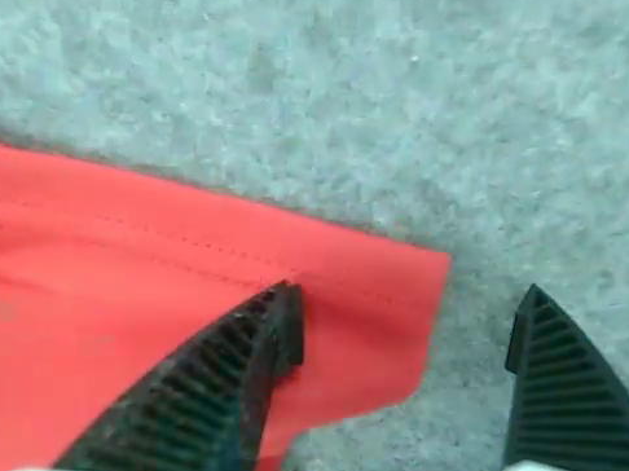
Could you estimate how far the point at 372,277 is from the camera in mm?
121

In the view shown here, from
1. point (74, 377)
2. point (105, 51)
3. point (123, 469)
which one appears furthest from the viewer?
point (74, 377)

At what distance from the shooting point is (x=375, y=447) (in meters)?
0.15

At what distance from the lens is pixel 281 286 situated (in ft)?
0.40

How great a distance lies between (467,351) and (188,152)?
7.7 cm

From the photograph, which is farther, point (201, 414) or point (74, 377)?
point (74, 377)

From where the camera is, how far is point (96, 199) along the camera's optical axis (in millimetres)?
118

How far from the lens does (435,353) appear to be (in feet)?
0.45

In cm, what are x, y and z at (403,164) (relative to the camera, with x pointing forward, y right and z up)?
(11.6, 1.8, 1.4)

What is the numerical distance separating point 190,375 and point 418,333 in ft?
0.17

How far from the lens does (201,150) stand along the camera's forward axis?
0.12 metres

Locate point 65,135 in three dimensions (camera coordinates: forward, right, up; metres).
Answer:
(0.117, -0.049, 0.020)

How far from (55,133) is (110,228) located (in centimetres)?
2.1

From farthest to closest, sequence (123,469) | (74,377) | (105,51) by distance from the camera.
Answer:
(74,377) > (105,51) > (123,469)

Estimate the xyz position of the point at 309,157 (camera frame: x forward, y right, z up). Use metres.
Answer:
(0.116, -0.001, 0.016)

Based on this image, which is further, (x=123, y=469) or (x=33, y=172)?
(x=33, y=172)

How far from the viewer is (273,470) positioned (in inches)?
6.02

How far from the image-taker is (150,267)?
124 mm

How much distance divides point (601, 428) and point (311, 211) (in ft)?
0.21

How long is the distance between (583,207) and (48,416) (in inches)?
4.92

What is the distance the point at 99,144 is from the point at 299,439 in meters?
0.09

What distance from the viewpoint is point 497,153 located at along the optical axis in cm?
11.4

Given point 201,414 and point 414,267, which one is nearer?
point 201,414
